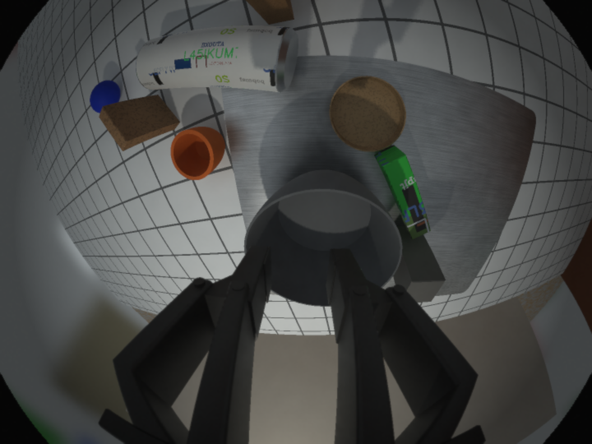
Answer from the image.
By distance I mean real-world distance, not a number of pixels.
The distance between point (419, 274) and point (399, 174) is 8.8 centimetres.
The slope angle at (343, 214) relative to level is 0 deg.
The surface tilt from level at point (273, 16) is 90 deg.
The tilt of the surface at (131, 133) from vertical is 0 deg.
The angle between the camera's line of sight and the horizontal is 55 deg.
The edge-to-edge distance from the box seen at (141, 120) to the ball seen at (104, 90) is 5.3 centimetres.
